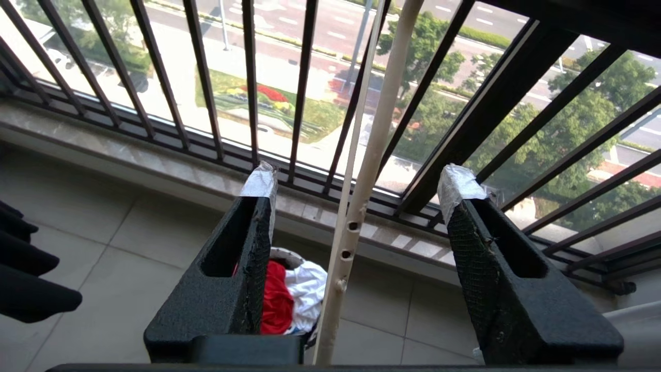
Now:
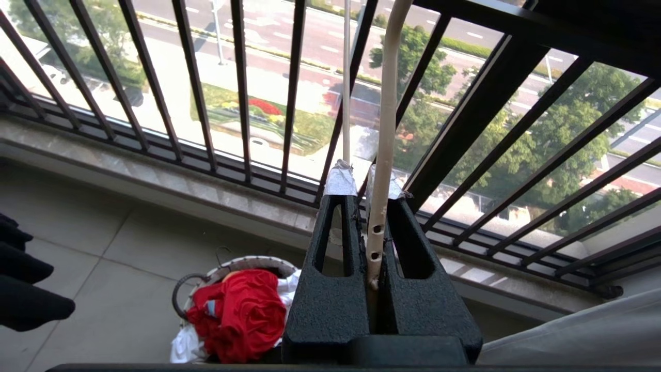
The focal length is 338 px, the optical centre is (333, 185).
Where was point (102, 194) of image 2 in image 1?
[108, 181]
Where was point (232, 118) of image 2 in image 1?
[238, 104]
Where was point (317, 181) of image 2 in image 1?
[324, 170]
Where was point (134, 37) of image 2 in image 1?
[139, 21]
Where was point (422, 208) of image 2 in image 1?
[433, 200]
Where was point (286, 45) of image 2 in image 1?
[293, 31]
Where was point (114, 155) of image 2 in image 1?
[120, 142]
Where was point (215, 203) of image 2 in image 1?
[221, 192]
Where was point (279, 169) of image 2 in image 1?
[287, 158]
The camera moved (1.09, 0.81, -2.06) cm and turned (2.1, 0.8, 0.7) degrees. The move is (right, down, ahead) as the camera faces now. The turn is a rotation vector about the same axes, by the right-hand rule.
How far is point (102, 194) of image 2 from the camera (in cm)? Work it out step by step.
In image 1: (108, 181)
Lens distortion: small
With the camera's turn undone = (108, 181) rotated by (-2.1, -0.8, -0.7) degrees = (101, 196)
Disparity in y = 196 - 194 = 2 px, too small to triangulate
Estimated depth ≈ 136.7 cm
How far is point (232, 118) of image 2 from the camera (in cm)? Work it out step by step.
In image 1: (238, 104)
Lens distortion: small
With the camera's turn undone = (238, 104) rotated by (-2.1, -0.8, -0.7) degrees = (233, 118)
Disparity in x = 233 - 232 = 1 px, too small to triangulate
Estimated depth ≈ 96.4 cm
